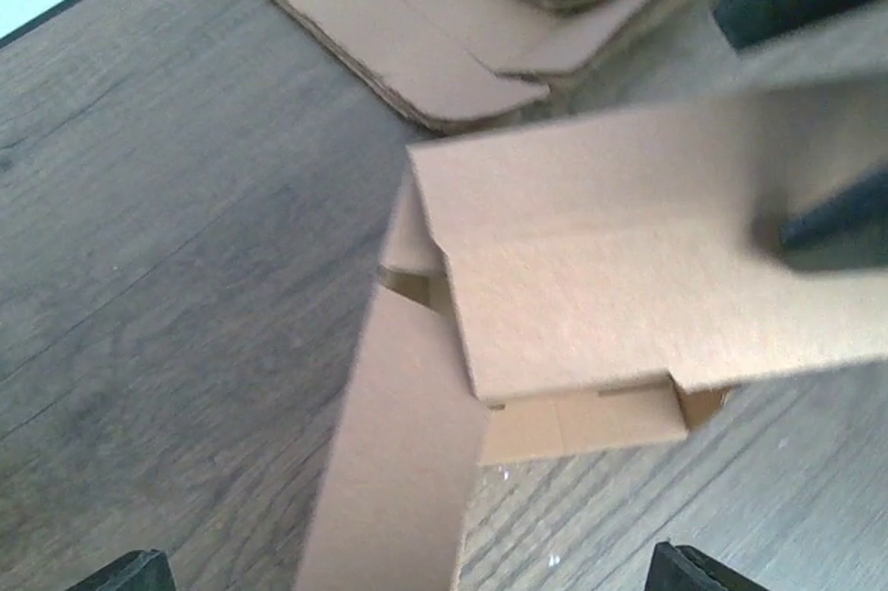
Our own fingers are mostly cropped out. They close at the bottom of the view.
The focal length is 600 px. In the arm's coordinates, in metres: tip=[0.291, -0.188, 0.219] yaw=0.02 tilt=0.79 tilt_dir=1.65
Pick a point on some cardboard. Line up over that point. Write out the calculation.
Cardboard: at (456, 64)
Going straight down, the gripper lands at: (415, 584)
Gap right in the image ≈ 0.021 m
Gap up in the image ≈ 0.318 m
Image right, in the arm's axes = (cos(yaw), sin(yaw)) = (cos(0.02), sin(0.02)) = (1.000, 0.020)
Image up, in the arm's axes = (-sin(yaw), cos(yaw)) = (-0.020, 1.000)
Move = gap right × image right + gap up × image up = 0.021 × (1.000, 0.020) + 0.318 × (-0.020, 1.000) = (0.015, 0.318) m
New position = tip + move = (0.291, -0.188) + (0.015, 0.318) = (0.306, 0.130) m
Distance to move = √(0.015² + 0.318²) = 0.318 m
Lined up already (within 0.02 m)? 0.318 ≥ 0.02, so no
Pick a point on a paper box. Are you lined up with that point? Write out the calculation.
Paper box: at (586, 281)
Going straight down, the gripper lands at: (415, 584)
Gap right in the image ≈ 0.034 m
Gap up in the image ≈ 0.054 m
Image right, in the arm's axes = (cos(yaw), sin(yaw)) = (cos(0.02), sin(0.02)) = (1.000, 0.020)
Image up, in the arm's axes = (-sin(yaw), cos(yaw)) = (-0.020, 1.000)
Move = gap right × image right + gap up × image up = 0.034 × (1.000, 0.020) + 0.054 × (-0.020, 1.000) = (0.033, 0.055) m
New position = tip + move = (0.291, -0.188) + (0.033, 0.055) = (0.324, -0.133) m
Distance to move = √(0.033² + 0.055²) = 0.064 m
Lined up (within 0.02 m)? 0.064 ≥ 0.02, so no
